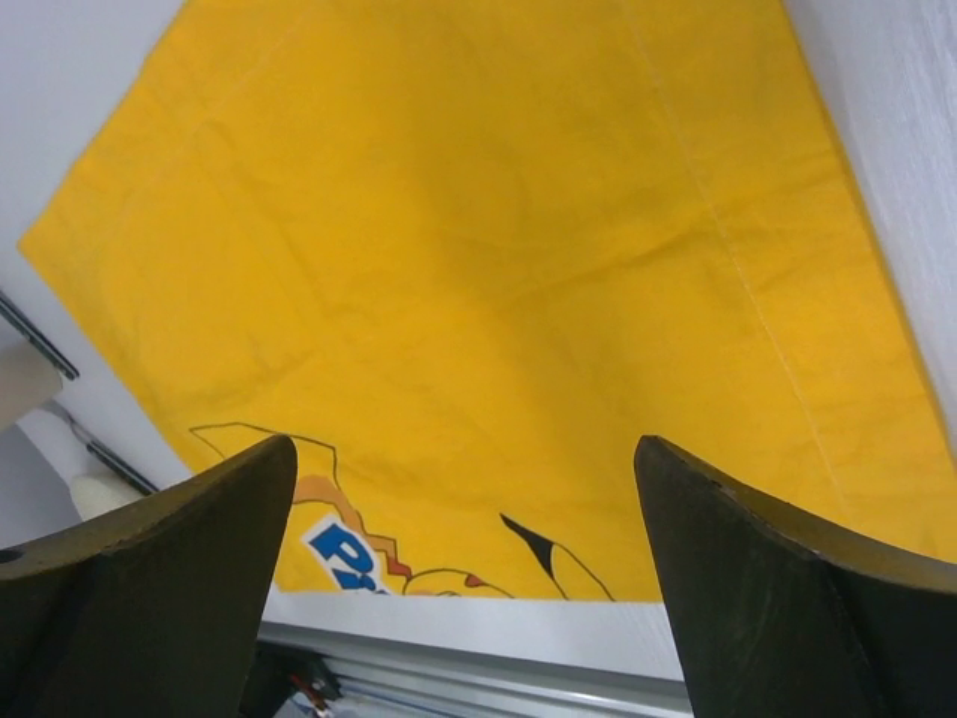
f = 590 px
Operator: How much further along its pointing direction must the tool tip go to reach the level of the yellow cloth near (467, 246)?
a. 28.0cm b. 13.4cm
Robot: b
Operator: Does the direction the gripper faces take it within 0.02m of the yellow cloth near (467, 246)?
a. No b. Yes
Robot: a
